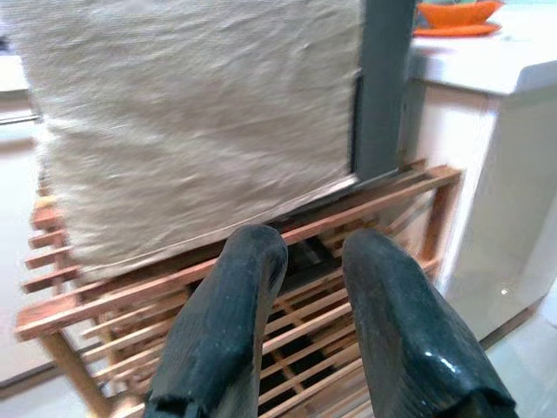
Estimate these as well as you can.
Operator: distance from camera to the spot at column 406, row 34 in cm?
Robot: 38.1
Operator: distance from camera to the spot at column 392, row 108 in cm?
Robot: 42.2
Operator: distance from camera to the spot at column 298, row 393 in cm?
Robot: 60.6
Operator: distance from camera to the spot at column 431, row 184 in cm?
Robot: 49.3
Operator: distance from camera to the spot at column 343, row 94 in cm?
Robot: 36.6
